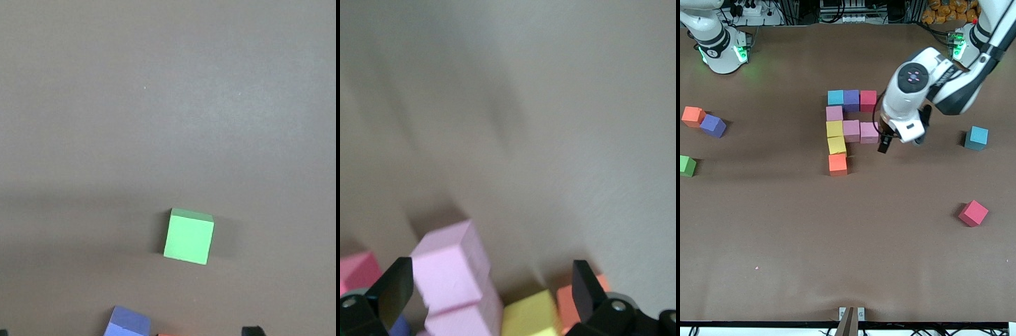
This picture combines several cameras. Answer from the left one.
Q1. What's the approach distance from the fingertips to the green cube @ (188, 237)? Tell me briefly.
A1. The green cube @ (188, 237): 14.6 inches.

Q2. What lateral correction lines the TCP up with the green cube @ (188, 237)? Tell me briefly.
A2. Estimate: 2.5 inches right.

